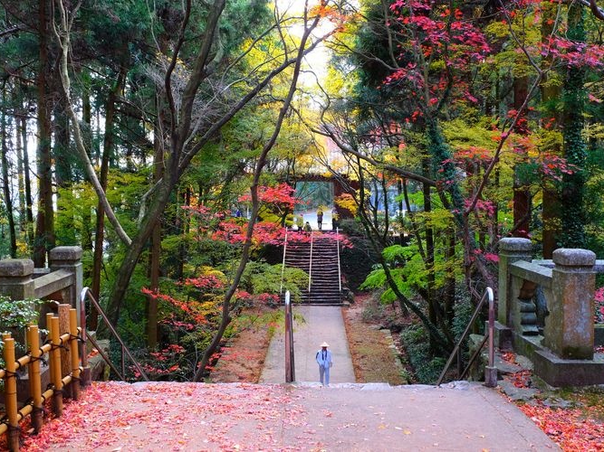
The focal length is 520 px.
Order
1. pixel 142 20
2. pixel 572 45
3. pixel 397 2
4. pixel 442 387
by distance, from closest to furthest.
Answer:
pixel 442 387, pixel 572 45, pixel 397 2, pixel 142 20

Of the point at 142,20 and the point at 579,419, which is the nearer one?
the point at 579,419

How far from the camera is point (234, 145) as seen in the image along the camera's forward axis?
16729 millimetres

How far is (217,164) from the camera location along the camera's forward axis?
15.9 m

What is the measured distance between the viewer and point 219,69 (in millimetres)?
14689

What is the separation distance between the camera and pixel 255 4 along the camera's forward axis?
13833 mm

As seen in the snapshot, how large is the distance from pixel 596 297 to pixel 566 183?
8.66 feet

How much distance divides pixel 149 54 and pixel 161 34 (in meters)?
0.71

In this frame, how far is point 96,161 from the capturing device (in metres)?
17.2

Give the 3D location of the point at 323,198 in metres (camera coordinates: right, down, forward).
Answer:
(1.49, -1.90, 36.07)

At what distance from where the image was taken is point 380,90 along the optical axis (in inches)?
562

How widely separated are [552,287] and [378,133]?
415 inches

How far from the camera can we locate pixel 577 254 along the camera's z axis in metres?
5.44

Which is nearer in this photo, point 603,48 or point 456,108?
point 603,48

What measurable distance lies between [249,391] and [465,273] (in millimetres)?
5539

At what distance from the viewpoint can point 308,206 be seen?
37251 millimetres

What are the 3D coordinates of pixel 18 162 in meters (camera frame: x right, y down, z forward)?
(-11.14, -2.51, 20.55)

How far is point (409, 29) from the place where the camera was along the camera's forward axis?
34.6 feet

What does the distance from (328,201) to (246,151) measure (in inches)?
855

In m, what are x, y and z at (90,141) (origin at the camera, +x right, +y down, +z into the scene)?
(-6.12, -2.45, 15.11)

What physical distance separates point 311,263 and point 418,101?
1747 centimetres

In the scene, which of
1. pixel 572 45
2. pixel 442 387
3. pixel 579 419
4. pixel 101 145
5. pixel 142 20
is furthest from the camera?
pixel 101 145
